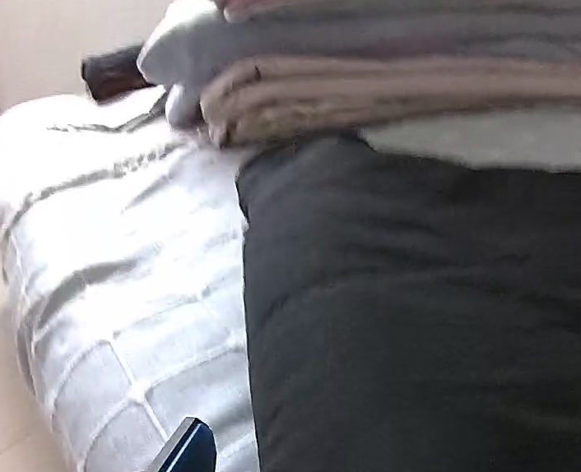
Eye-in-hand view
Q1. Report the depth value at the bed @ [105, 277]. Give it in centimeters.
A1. 44.5 cm

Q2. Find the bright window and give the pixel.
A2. not in view

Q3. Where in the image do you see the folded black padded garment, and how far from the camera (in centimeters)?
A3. [534, 400], 15.8 cm

